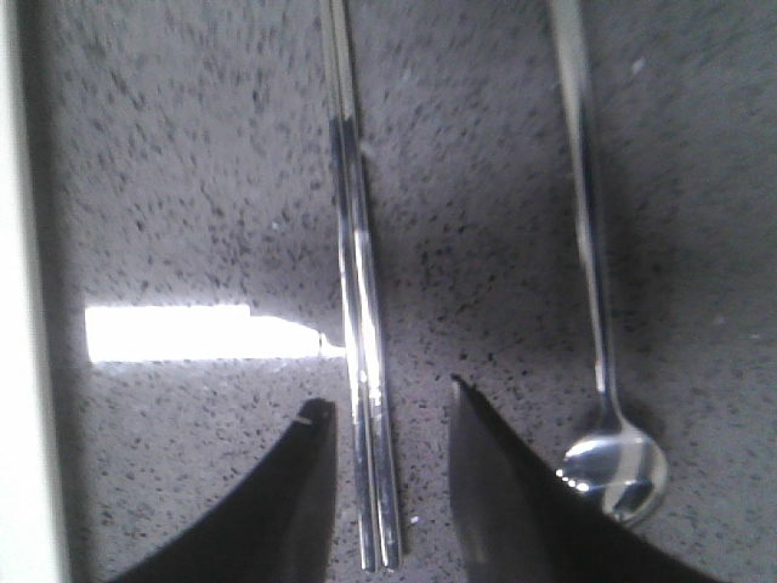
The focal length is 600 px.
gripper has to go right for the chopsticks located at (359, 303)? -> no
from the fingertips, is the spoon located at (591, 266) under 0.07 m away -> no
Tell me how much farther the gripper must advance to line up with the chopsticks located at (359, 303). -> Around 7.8 cm forward.
